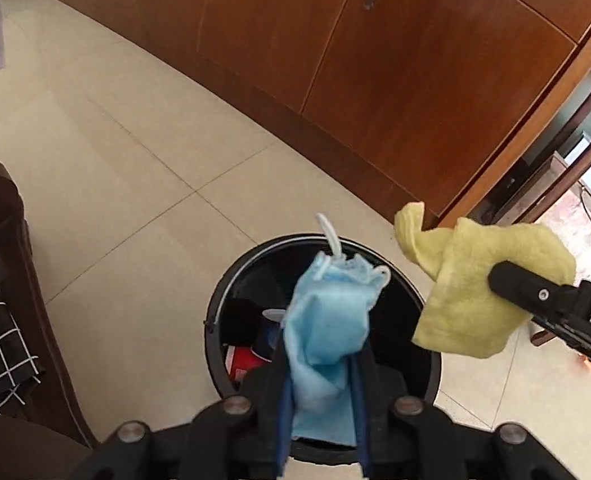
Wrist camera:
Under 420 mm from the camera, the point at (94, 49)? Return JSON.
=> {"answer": false}
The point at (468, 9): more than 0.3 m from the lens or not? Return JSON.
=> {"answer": true}
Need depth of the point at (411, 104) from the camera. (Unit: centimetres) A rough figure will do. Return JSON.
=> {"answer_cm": 58}
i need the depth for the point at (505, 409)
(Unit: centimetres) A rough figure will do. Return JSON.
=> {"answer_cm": 57}
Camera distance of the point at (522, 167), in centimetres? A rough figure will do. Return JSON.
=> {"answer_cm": 78}
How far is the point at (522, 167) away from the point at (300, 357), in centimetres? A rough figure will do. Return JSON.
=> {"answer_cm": 94}
